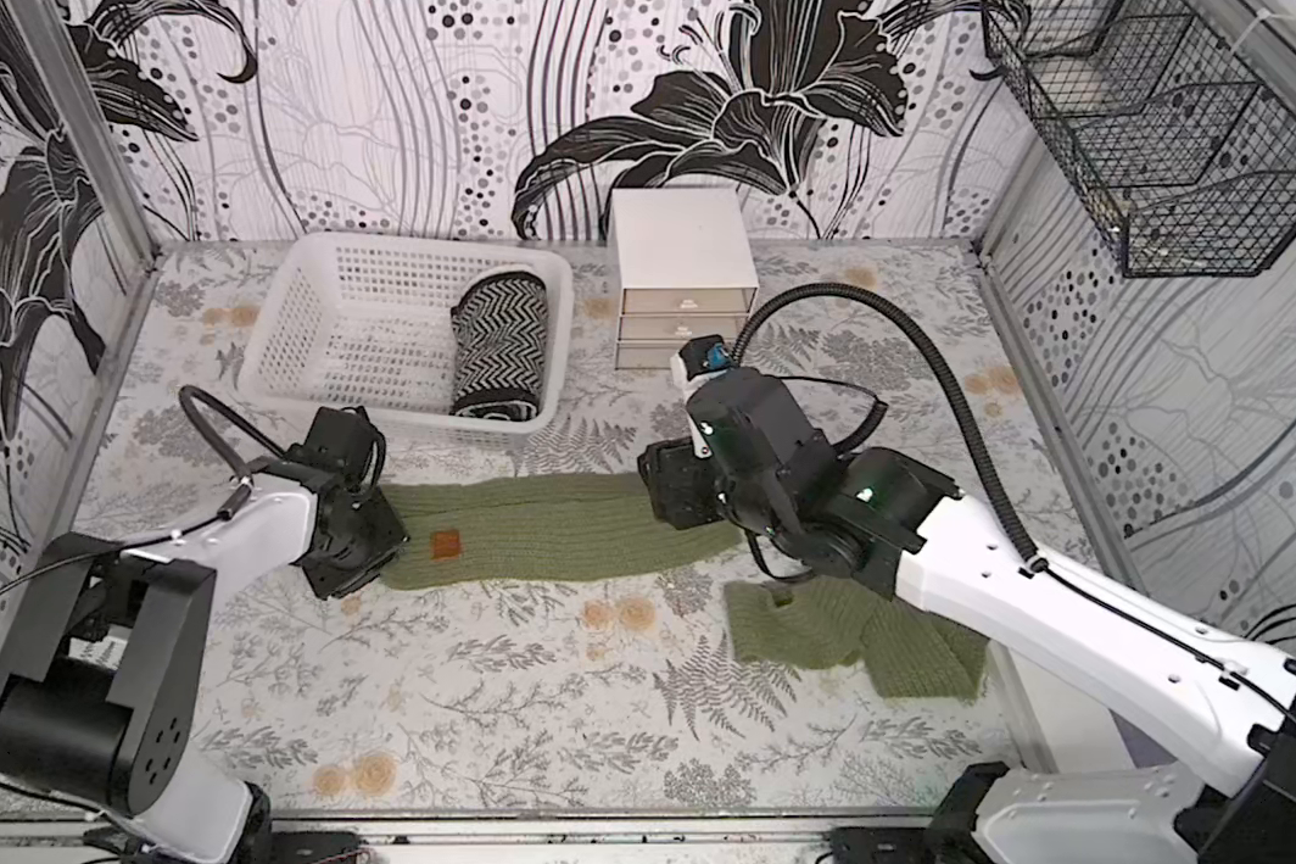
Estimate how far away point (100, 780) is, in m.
0.444
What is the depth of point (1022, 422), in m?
1.050
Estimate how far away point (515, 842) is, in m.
0.782
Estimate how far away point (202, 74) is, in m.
1.065
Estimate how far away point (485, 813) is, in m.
0.798
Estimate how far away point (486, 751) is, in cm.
82.2
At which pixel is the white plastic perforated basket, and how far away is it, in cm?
(342, 328), 113.3 cm
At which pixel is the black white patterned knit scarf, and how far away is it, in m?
(501, 317), 1.029 m
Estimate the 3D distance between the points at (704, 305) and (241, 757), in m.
0.657
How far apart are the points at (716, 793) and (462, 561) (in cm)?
32.4
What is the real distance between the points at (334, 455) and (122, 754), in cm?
33.9
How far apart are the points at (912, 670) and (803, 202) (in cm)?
63.0
